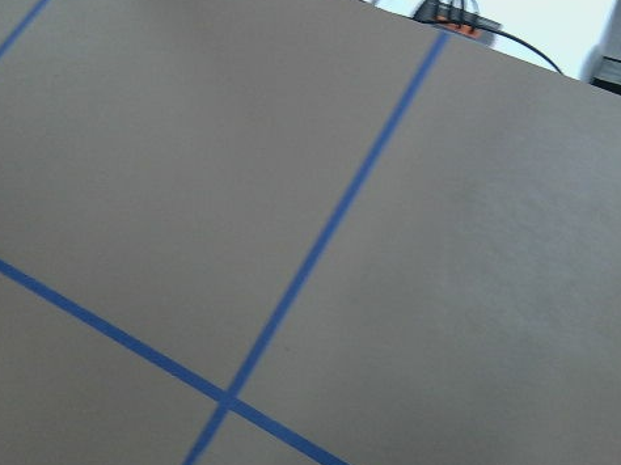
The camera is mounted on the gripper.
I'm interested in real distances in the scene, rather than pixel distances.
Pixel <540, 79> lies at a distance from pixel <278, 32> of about 10 in.
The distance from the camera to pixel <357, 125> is 22 in.
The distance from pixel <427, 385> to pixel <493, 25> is 18 in.
